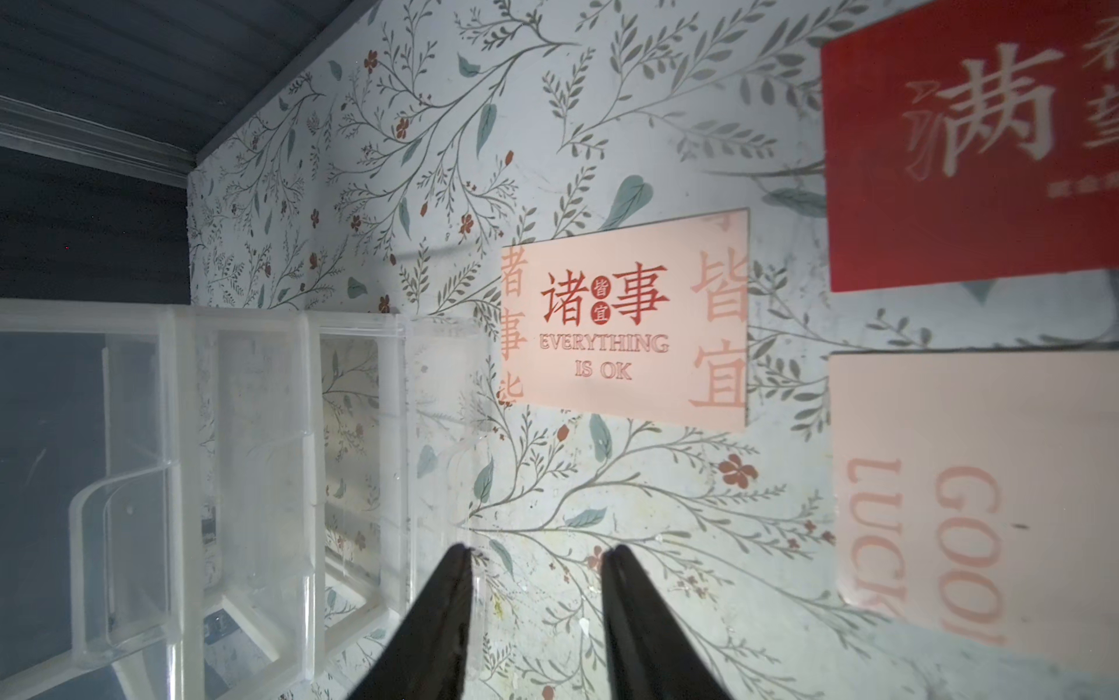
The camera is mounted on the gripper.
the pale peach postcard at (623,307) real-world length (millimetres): 140
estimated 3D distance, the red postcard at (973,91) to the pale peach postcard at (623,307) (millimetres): 142
